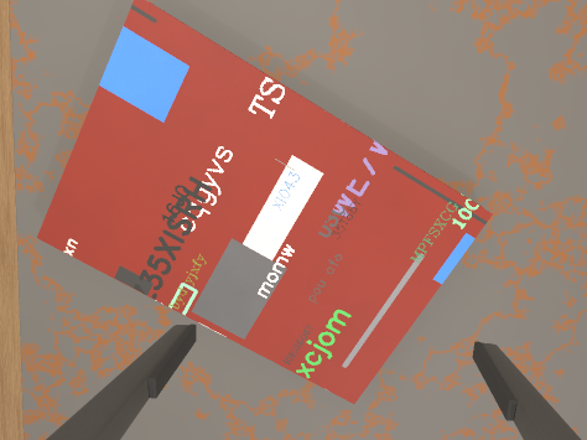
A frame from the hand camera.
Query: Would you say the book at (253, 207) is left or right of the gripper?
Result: Confirmed: left.
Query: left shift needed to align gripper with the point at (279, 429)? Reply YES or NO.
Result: YES
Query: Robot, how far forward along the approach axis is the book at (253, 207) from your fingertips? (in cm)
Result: Approx. 8.9 centimetres.
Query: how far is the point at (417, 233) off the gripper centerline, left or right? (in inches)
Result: About 1.6 inches to the right.
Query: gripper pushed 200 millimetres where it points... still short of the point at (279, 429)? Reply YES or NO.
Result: NO
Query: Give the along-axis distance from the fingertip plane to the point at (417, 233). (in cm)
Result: 9.0 centimetres.
